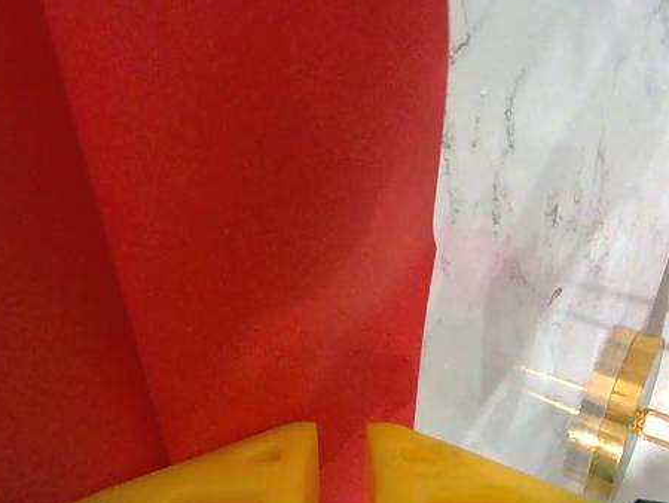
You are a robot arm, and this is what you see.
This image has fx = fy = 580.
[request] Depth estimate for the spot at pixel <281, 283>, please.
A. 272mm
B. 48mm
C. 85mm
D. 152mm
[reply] C
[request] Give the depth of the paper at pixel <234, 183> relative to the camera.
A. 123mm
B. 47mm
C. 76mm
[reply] C
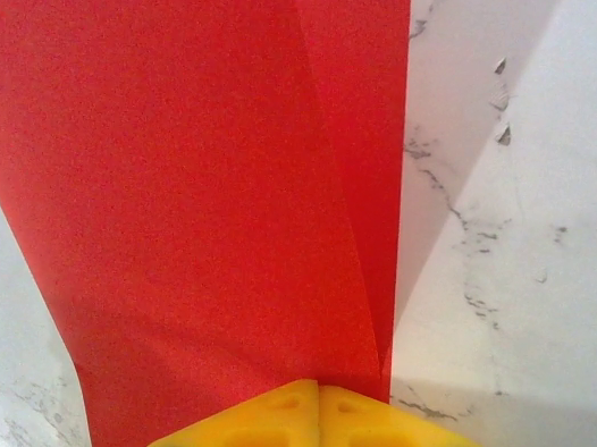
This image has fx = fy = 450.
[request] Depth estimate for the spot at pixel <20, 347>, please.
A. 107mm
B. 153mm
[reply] B
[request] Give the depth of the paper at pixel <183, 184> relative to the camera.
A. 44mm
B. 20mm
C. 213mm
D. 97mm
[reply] D
